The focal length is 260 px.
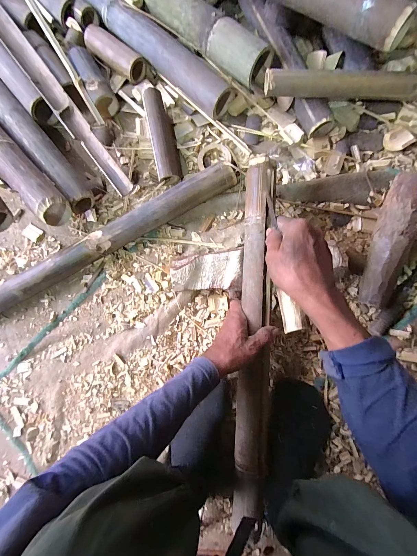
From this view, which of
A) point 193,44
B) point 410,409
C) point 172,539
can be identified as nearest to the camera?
point 172,539

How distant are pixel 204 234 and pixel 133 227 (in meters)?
0.145

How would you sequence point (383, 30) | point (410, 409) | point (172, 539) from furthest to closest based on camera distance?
point (383, 30), point (410, 409), point (172, 539)

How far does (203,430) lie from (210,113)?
63.1cm

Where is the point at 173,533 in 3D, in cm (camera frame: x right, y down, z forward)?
(-2.9, 21.2, 21.8)

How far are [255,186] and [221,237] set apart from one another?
13.0 centimetres

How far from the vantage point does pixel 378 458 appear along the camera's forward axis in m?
0.275

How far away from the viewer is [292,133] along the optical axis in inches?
21.45

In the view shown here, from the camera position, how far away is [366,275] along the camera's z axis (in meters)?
0.497

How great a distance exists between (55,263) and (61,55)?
18.03 inches

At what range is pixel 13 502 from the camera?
8.97 inches

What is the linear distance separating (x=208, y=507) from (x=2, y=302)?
0.573m

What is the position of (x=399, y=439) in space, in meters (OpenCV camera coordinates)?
(0.188, 0.160, 0.259)

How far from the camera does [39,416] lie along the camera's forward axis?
1.798ft

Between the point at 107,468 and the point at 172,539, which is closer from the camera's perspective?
the point at 172,539

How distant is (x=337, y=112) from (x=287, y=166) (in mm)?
142

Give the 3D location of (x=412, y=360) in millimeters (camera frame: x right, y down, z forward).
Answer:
(383, 154, 494)

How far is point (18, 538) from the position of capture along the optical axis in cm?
18.7

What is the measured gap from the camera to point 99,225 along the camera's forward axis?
1.936ft

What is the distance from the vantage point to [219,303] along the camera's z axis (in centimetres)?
53.8

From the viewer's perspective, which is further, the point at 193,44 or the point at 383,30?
the point at 193,44

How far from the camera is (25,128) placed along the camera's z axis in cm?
55.5

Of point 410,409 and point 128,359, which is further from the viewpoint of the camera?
point 128,359
